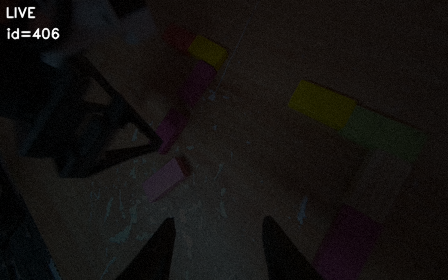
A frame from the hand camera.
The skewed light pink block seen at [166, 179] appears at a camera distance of 21.4 cm.
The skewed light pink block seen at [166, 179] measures 3.2 cm across.
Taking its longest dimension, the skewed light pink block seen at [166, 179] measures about 6.7 cm.
